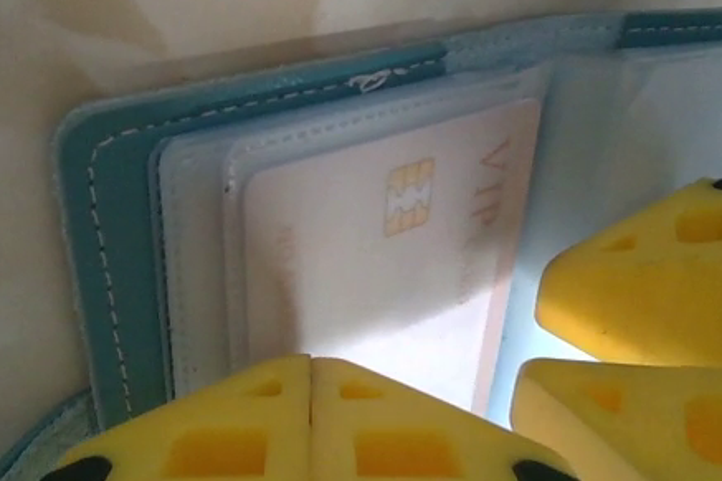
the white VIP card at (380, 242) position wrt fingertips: Right by 1.0 cm, then up by 1.7 cm, then forward by 1.3 cm.
